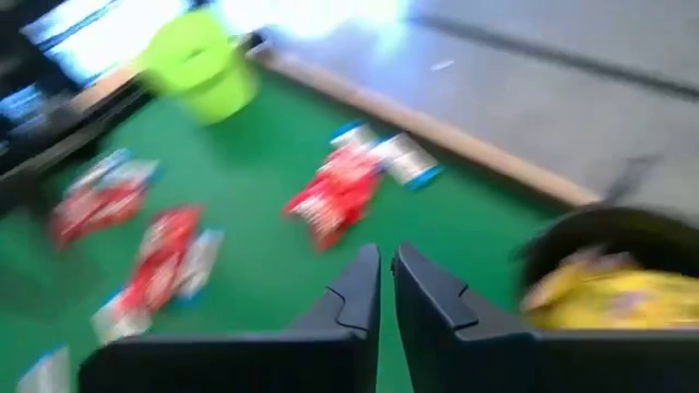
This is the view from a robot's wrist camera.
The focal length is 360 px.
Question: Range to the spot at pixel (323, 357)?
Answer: Roughly 3.4 cm

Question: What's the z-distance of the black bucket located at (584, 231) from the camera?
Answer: Roughly 26.4 cm

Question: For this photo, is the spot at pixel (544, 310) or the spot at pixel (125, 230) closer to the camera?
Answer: The spot at pixel (544, 310)

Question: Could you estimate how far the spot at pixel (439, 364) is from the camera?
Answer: Roughly 6.4 cm

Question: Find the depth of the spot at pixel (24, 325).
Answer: Roughly 43.6 cm

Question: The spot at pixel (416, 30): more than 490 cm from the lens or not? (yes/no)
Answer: No

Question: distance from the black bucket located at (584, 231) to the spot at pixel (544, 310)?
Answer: Roughly 6.6 cm

